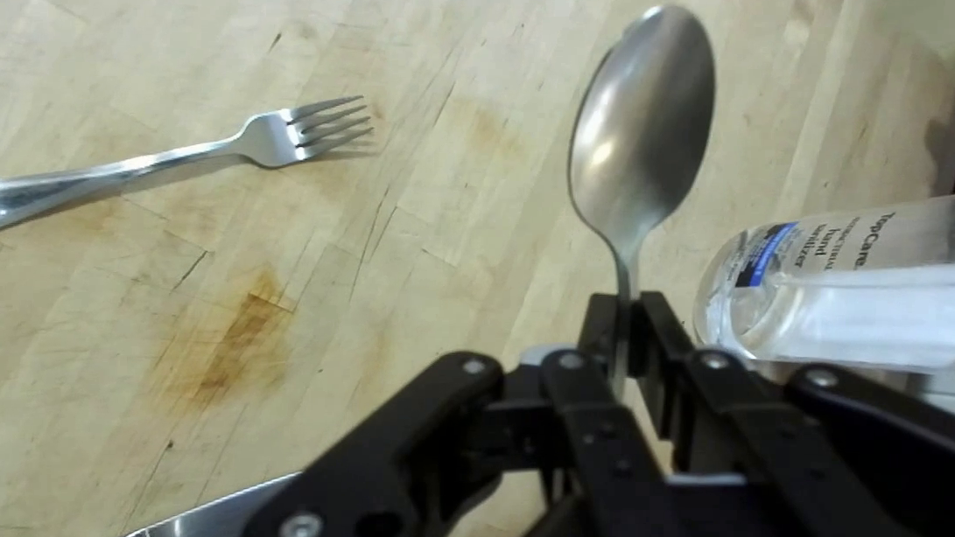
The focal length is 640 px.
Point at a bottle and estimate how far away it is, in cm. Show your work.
Pixel: (890, 301)
Edge pixels: (874, 208), (874, 369)
Span in pixels = 369 - 208 = 161 px
True span: about 8.6 cm
Depth = focal length * true span / span in pixels = 640 * 8.6 / 161 = 34.2 cm
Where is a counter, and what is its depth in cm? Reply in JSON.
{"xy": [424, 28], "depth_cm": 36.3}
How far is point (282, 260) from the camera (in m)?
0.322
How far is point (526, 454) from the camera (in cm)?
12.2
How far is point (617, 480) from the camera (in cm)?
8.6
